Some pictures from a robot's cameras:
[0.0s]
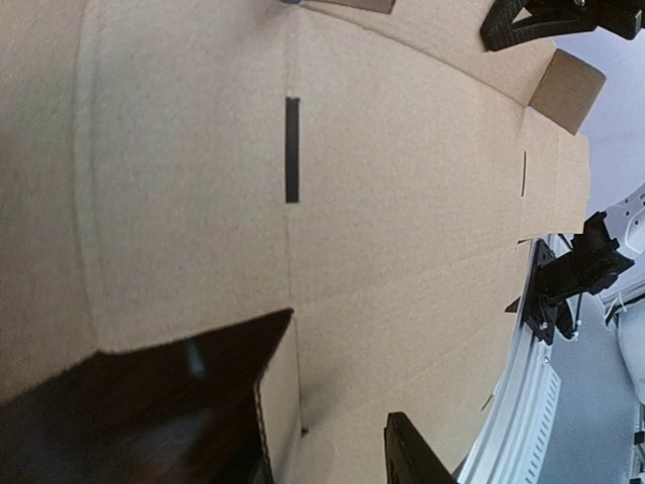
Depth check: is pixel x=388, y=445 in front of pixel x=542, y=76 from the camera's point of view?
Yep.

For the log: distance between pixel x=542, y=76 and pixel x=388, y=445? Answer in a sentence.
Pixel x=388, y=445 lies at a distance from pixel x=542, y=76 of about 23.4 cm.

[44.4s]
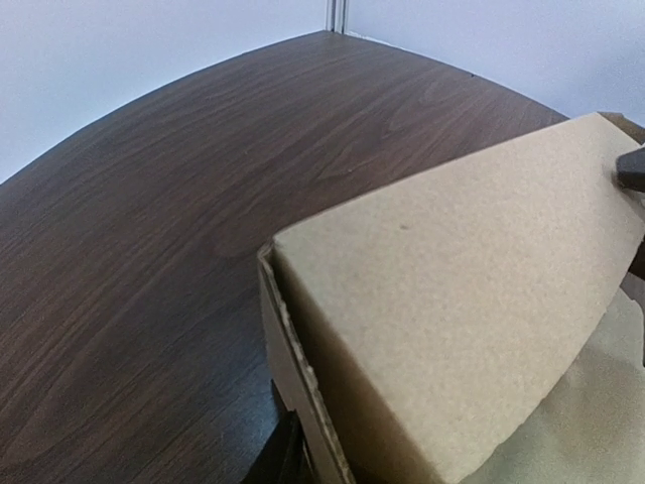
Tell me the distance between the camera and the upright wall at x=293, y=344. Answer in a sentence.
Along the camera's viewing axis, the upright wall at x=293, y=344 is 7.1 cm out.

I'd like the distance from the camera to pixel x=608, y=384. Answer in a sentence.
The distance from the camera to pixel x=608, y=384 comes out to 13.5 cm.

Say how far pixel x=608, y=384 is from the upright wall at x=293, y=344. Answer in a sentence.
distance from pixel x=608, y=384 to the upright wall at x=293, y=344 is roughly 18.3 cm

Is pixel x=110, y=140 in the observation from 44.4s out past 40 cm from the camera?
Nope.

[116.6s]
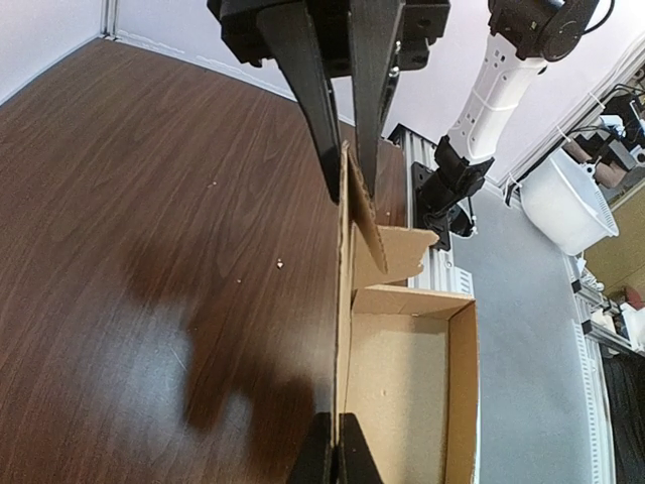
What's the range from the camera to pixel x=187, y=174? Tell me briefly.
Pixel x=187, y=174 is at a depth of 38.8 cm.

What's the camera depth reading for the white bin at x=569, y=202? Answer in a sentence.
From the look of it, the white bin at x=569, y=202 is 62.2 cm from the camera.

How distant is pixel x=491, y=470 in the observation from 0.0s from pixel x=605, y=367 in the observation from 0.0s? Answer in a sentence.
The actual distance between pixel x=605, y=367 in the observation from 0.0s and pixel x=491, y=470 in the observation from 0.0s is close to 39.2 cm.

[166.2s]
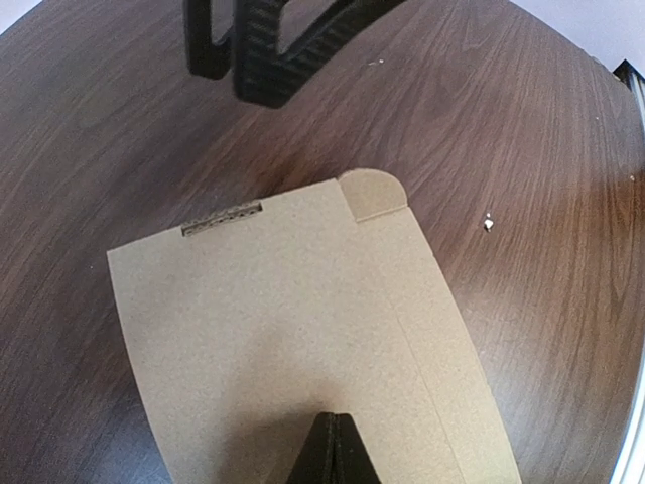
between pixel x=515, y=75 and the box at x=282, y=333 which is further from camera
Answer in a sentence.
Looking at pixel x=515, y=75 and the box at x=282, y=333, the one further back is pixel x=515, y=75.

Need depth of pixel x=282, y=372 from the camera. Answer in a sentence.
From where the picture was taken, pixel x=282, y=372 is about 14.1 cm away.

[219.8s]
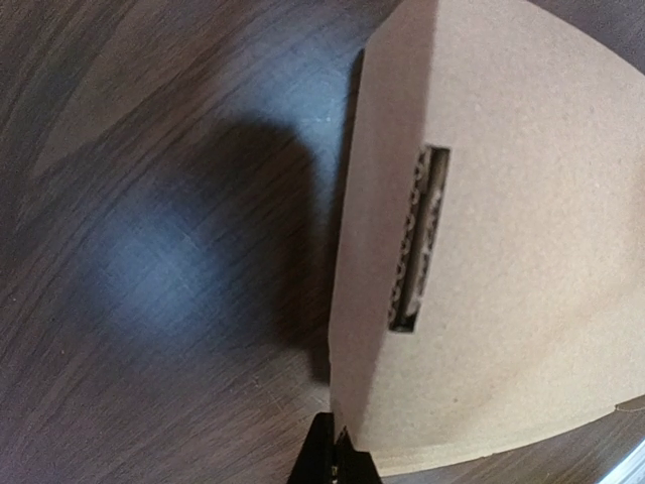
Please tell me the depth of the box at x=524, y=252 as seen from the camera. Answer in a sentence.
From the viewpoint of this photo, the box at x=524, y=252 is 6.5 cm away.

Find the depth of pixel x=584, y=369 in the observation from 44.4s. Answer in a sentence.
The camera is separated from pixel x=584, y=369 in the observation from 44.4s by 14.3 cm.

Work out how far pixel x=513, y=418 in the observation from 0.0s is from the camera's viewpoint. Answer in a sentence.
Measured from the camera, pixel x=513, y=418 in the observation from 0.0s is 30.0 cm away.

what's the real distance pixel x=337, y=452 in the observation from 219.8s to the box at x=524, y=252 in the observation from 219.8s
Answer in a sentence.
The distance separating pixel x=337, y=452 in the observation from 219.8s and the box at x=524, y=252 in the observation from 219.8s is roughly 6.5 cm.

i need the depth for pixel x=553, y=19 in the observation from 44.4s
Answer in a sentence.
The depth of pixel x=553, y=19 in the observation from 44.4s is 31.1 cm.

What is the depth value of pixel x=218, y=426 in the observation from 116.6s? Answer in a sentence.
Pixel x=218, y=426 in the observation from 116.6s lies at roughly 26.1 cm from the camera.

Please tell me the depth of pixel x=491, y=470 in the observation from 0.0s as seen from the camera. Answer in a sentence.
Pixel x=491, y=470 in the observation from 0.0s appears at a camera distance of 25.4 cm.

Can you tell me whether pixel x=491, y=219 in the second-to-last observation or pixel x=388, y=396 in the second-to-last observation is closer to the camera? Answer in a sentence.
Of pixel x=491, y=219 in the second-to-last observation and pixel x=388, y=396 in the second-to-last observation, the shallower in depth is pixel x=388, y=396 in the second-to-last observation.

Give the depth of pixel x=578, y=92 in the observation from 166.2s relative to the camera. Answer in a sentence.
Pixel x=578, y=92 in the observation from 166.2s sits 27.5 cm from the camera.

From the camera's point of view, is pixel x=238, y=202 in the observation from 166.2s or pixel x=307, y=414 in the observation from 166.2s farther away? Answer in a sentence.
Between pixel x=307, y=414 in the observation from 166.2s and pixel x=238, y=202 in the observation from 166.2s, the one lying at greater depth is pixel x=238, y=202 in the observation from 166.2s.

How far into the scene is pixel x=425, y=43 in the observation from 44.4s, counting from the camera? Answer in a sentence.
The camera is separated from pixel x=425, y=43 in the observation from 44.4s by 45.5 cm.

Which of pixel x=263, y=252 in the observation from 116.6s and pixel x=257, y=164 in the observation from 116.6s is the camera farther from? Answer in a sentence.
As for pixel x=263, y=252 in the observation from 116.6s and pixel x=257, y=164 in the observation from 116.6s, the farther away is pixel x=257, y=164 in the observation from 116.6s.

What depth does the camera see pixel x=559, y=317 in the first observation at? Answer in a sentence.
From the look of it, pixel x=559, y=317 in the first observation is 41.4 cm from the camera.

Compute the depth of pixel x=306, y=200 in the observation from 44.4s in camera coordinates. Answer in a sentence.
Pixel x=306, y=200 in the observation from 44.4s is at a depth of 21.6 cm.

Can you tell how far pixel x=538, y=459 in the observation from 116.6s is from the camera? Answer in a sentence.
Seen from the camera, pixel x=538, y=459 in the observation from 116.6s lies at a depth of 39.1 cm.

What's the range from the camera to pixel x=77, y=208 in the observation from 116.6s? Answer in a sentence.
The picture puts pixel x=77, y=208 in the observation from 116.6s at a depth of 29.7 cm.

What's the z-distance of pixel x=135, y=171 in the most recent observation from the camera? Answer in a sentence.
The range from the camera to pixel x=135, y=171 in the most recent observation is 8.6 cm.

